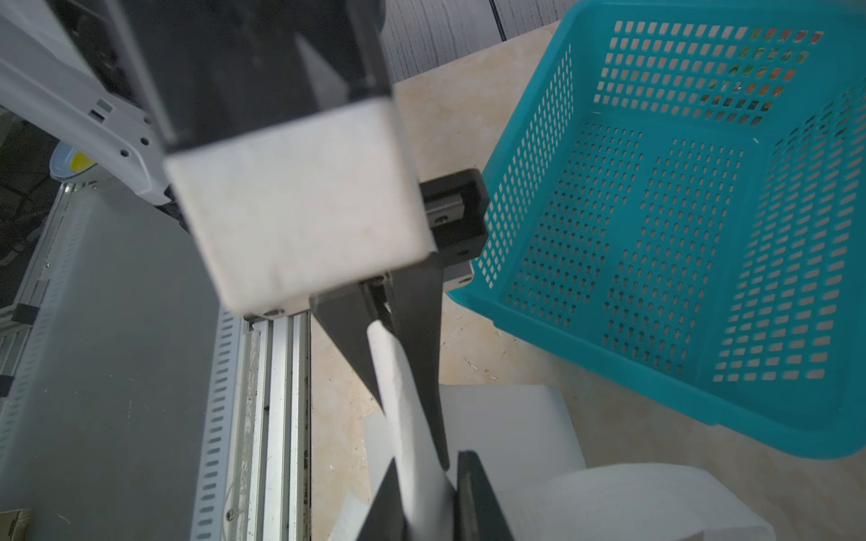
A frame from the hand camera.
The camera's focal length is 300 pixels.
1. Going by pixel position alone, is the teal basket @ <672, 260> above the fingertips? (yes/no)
yes
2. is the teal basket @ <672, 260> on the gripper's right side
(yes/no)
yes
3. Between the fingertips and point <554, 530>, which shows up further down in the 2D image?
point <554, 530>
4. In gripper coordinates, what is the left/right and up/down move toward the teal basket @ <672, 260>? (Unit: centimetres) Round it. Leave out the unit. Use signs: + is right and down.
(24, 2)
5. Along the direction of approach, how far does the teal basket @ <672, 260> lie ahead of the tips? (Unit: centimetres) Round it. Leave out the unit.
22
